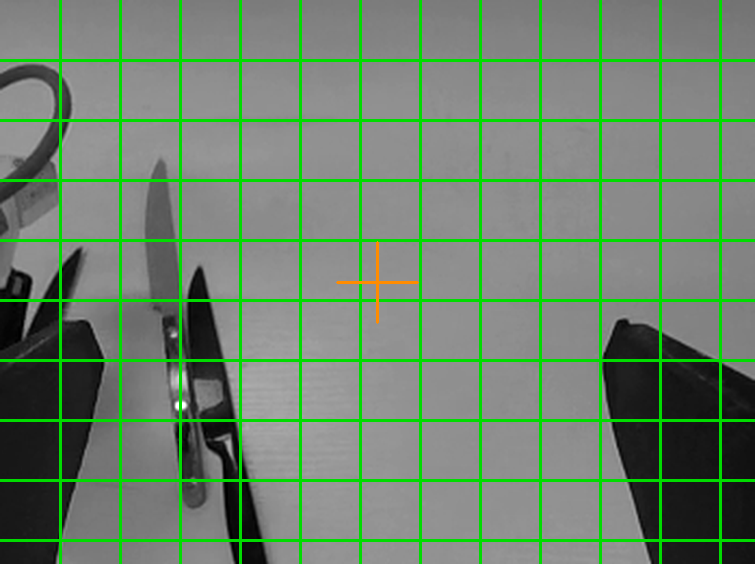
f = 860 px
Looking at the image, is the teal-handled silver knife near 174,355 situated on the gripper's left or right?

left

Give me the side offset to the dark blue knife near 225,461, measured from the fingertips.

left 7 cm

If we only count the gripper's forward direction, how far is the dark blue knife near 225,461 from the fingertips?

13 cm

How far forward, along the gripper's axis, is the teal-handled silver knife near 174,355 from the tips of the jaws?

19 cm

